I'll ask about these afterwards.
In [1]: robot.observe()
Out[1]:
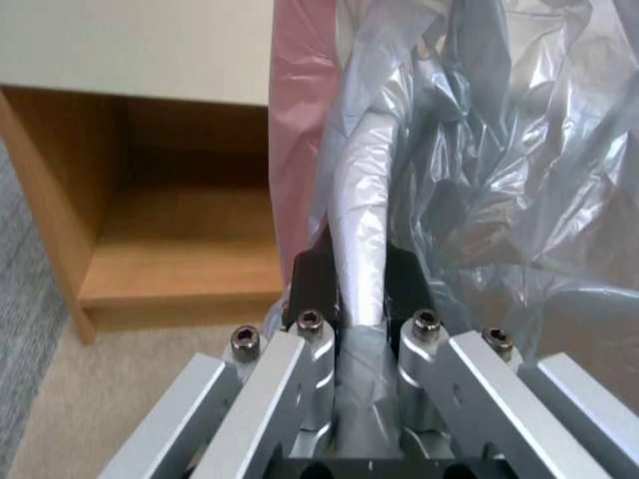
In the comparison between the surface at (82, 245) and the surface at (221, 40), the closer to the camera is the surface at (221, 40).
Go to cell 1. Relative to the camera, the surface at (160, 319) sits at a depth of 465 mm.
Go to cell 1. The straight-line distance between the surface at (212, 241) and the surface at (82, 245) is 165 mm.
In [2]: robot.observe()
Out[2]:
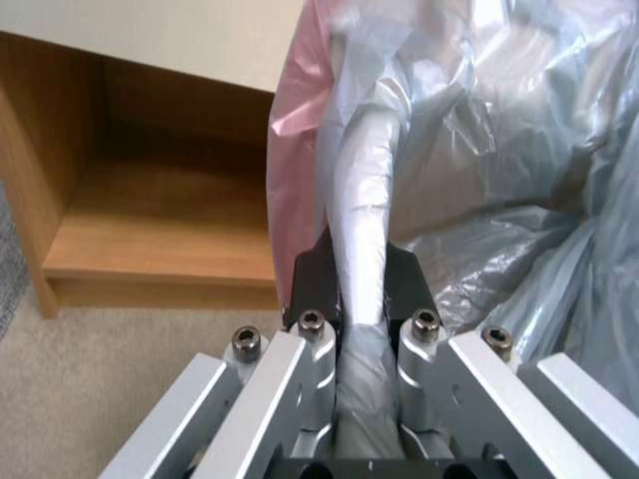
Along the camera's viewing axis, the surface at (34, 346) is 394 mm out.
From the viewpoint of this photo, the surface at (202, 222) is 499 mm away.
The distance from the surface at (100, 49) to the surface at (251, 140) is 402 mm.
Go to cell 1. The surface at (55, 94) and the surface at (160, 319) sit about 242 mm from each other.
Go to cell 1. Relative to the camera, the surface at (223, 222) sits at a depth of 531 mm.
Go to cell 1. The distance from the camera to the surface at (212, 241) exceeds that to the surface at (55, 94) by 150 mm.
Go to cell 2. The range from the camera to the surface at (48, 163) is 381 mm.
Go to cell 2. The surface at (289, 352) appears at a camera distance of 82 mm.
